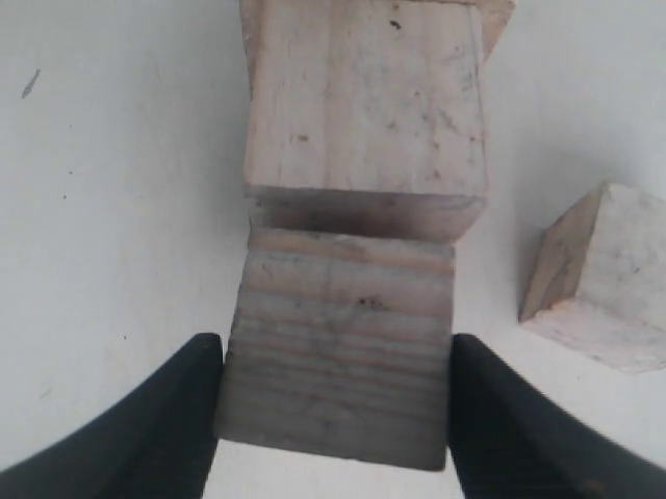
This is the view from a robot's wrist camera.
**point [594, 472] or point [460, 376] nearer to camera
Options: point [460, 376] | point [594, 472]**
point [594, 472]

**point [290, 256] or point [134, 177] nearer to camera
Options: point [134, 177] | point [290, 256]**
point [290, 256]

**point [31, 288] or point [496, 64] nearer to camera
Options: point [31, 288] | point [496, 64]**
point [31, 288]

